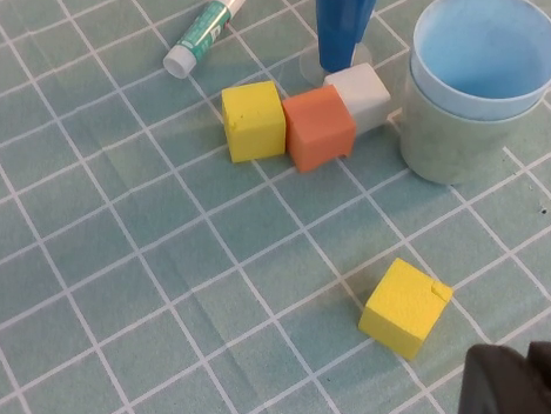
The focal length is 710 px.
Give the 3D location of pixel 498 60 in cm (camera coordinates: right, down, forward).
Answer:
(12.9, -8.5, 42.5)

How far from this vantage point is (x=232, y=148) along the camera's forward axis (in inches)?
17.82

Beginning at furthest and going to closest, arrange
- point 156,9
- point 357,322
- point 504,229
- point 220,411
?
point 156,9
point 504,229
point 357,322
point 220,411

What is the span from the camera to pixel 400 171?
466mm

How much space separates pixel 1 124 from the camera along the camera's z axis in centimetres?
47.9

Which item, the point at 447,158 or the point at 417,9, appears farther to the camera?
the point at 417,9

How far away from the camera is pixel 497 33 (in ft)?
1.355

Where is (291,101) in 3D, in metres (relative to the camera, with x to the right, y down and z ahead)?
(0.010, -0.066, 0.446)

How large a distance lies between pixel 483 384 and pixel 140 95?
41.9 cm

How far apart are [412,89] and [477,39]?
2.35 inches

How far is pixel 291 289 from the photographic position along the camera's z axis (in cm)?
42.4

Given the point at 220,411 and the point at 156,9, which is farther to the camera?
the point at 156,9

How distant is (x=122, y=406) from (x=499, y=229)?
0.811ft

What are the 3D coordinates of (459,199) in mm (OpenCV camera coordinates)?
(116, -5, 456)

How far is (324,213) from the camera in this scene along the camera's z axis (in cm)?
44.9

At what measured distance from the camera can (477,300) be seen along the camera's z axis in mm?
423

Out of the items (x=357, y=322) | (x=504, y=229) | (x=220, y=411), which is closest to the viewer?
(x=220, y=411)

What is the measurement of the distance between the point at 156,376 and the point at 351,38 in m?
0.242

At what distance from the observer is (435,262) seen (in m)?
0.434

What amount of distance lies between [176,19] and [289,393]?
288 millimetres

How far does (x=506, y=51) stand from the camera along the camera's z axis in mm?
415

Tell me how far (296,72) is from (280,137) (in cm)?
7.4

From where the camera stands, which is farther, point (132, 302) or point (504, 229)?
point (504, 229)
